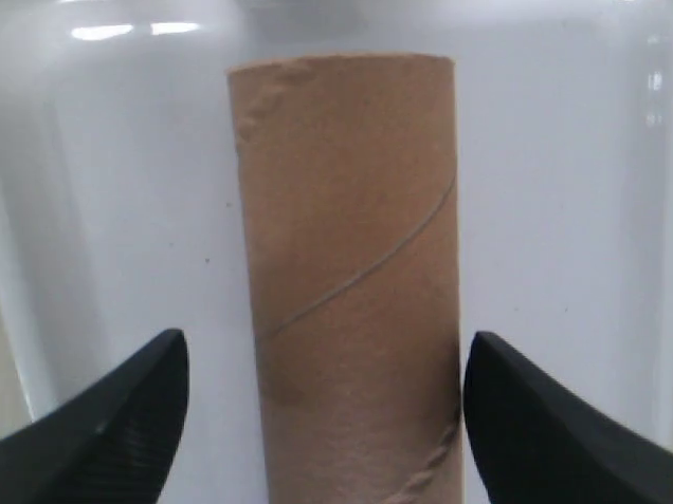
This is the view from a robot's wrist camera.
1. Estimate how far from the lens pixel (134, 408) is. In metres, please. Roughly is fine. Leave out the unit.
0.09
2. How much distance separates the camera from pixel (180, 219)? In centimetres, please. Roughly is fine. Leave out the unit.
14
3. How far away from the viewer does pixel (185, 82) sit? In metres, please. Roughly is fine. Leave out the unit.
0.13
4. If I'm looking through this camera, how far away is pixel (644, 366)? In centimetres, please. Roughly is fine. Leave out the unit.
19
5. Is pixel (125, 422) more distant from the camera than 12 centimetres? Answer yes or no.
no
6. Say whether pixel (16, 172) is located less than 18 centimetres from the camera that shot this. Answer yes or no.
yes
